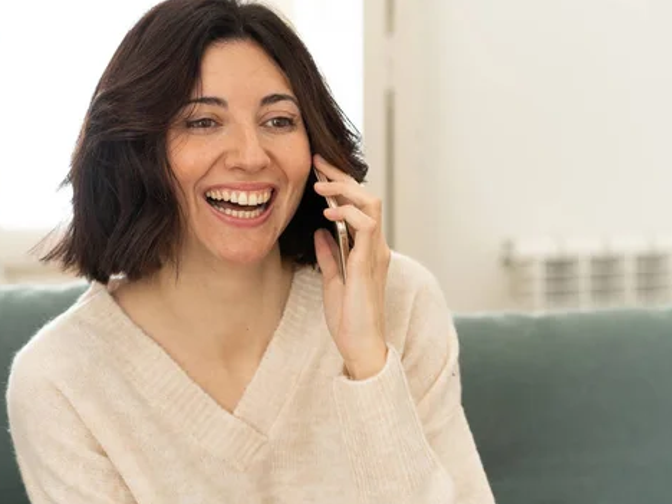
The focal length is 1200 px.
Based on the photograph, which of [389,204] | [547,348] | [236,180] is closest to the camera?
[236,180]

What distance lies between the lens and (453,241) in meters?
3.03

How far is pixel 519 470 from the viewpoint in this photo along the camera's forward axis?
189cm

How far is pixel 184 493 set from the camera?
1552 mm

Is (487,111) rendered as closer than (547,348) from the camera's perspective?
No

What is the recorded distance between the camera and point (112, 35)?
2.89 meters

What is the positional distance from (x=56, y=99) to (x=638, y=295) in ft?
5.00

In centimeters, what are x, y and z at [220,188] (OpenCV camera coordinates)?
(-14, -8, 149)

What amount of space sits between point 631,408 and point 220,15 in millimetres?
887

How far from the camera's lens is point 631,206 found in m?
3.05

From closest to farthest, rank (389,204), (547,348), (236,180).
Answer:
(236,180) < (547,348) < (389,204)

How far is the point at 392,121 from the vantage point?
2.89m

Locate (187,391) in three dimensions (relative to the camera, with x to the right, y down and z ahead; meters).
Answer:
(-0.19, 0.18, 1.58)

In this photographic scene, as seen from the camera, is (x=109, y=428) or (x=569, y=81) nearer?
(x=109, y=428)

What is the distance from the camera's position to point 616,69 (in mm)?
3013

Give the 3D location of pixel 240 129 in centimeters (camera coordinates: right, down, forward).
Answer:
(-12, -15, 149)

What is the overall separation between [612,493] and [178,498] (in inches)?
27.8

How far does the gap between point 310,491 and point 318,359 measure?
7.0 inches

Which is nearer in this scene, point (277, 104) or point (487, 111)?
point (277, 104)

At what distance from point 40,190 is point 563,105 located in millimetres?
1302

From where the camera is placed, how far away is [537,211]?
304 centimetres

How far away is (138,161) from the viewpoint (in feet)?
4.92

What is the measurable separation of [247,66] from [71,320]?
1.33 feet
